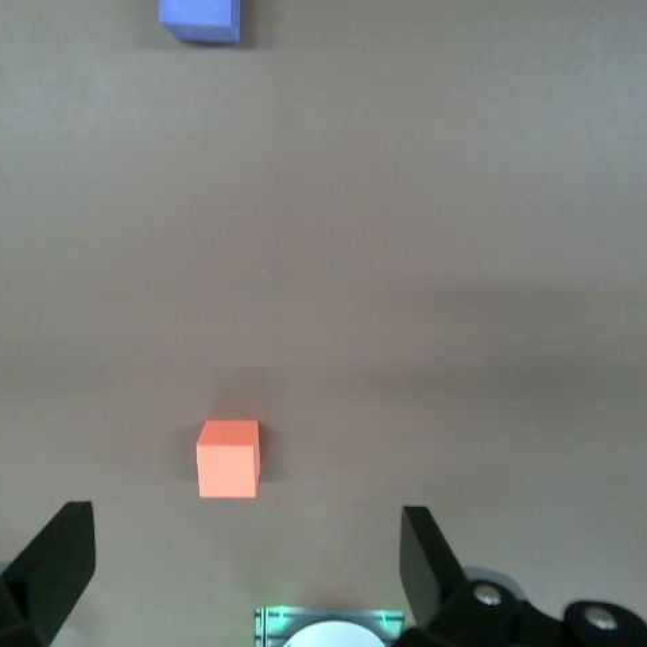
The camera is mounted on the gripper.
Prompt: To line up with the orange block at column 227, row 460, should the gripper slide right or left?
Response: left

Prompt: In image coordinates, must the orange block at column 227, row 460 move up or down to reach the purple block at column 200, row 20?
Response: up

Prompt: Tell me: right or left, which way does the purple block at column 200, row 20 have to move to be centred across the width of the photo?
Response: right

